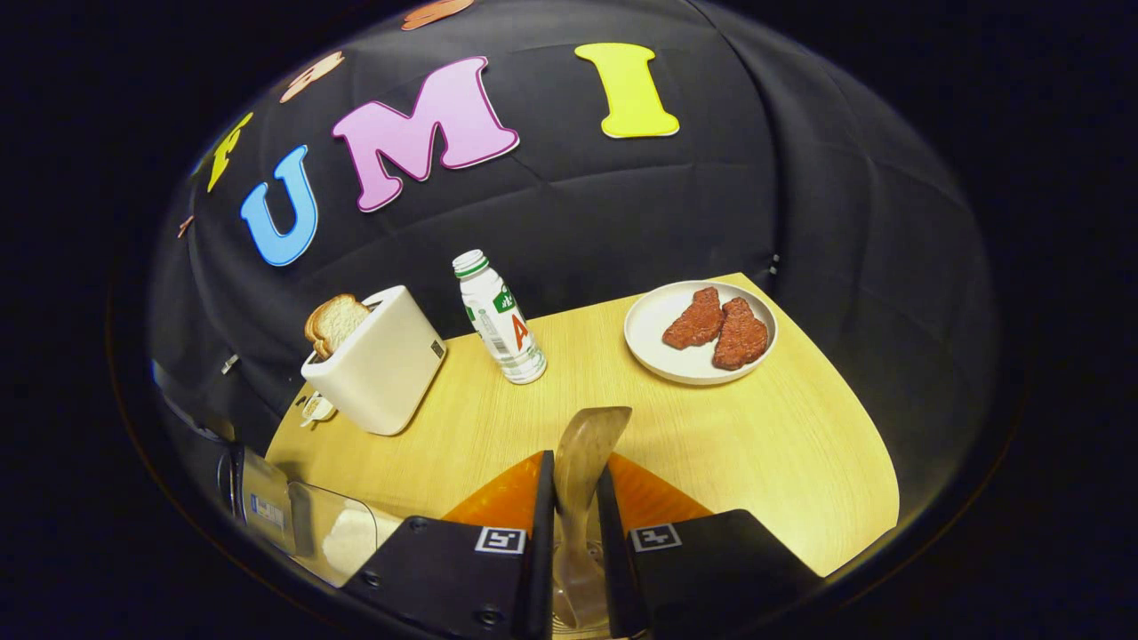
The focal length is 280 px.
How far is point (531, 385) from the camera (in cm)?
37.6
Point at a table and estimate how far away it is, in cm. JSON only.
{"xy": [757, 444], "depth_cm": 20.4}
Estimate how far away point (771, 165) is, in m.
0.447
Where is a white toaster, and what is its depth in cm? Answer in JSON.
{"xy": [378, 365], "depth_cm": 32.5}
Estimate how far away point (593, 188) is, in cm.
47.4
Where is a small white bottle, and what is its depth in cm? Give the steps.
Position in the image: (500, 315)
Edge pixels: (475, 329), (519, 306)
Apparent span = √((519 − 475)² + (329 − 306)²) = 50 px
Actual span ≈ 6.1 cm
Depth = focal length × actual span / apparent span = 280 × 6.1 / 50 = 34.2 cm
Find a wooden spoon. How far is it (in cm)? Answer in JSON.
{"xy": [590, 440], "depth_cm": 10.8}
